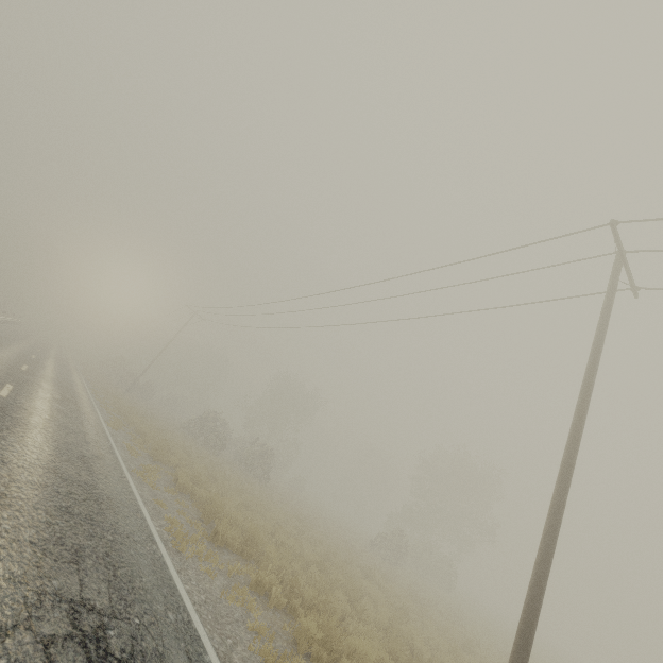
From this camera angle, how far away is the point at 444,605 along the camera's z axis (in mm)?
21248

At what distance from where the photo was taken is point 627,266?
383 inches

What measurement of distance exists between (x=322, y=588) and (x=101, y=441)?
863 centimetres

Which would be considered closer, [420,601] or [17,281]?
[420,601]

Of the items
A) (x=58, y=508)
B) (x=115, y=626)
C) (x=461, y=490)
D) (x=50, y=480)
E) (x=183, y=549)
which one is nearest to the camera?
(x=115, y=626)

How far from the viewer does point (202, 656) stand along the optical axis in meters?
4.27

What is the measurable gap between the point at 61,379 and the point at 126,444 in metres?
8.88

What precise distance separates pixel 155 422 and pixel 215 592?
23.9 m

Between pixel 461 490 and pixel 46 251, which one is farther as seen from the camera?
pixel 46 251

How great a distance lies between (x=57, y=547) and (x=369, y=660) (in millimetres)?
6013

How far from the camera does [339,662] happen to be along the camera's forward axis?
616 cm

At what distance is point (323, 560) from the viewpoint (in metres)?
13.8

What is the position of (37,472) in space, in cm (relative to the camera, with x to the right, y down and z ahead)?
(-549, 265, 631)

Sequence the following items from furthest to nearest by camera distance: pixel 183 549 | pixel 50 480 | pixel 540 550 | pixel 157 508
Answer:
1. pixel 157 508
2. pixel 183 549
3. pixel 540 550
4. pixel 50 480

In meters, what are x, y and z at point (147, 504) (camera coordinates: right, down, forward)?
(-4.83, 4.55, 8.84)

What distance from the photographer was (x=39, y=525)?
15.6 ft

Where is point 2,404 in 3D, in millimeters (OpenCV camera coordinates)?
(-8664, 1949, 8924)

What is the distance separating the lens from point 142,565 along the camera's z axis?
545cm

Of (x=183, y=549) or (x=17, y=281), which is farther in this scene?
(x=17, y=281)
